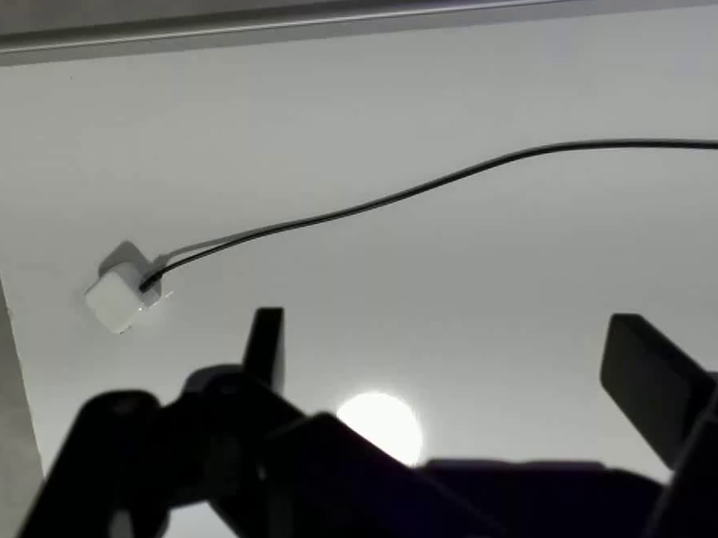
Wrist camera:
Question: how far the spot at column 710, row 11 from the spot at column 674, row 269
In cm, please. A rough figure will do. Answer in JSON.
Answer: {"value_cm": 17}

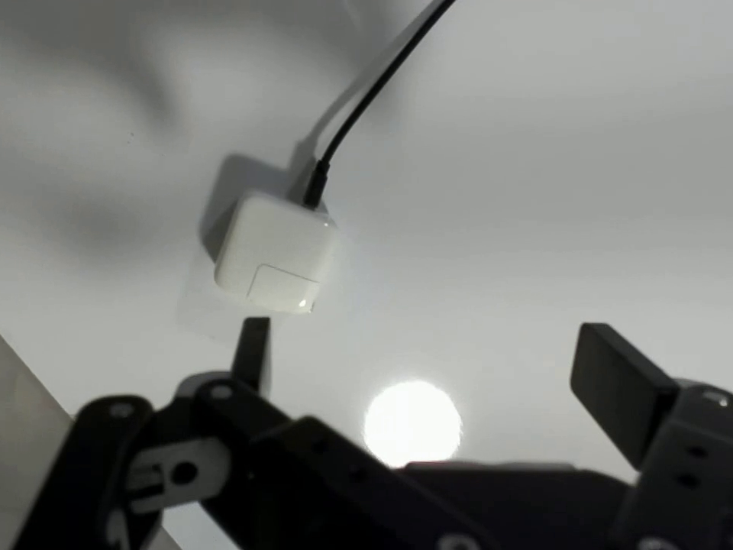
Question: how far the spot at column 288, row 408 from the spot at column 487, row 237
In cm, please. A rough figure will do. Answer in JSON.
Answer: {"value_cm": 13}

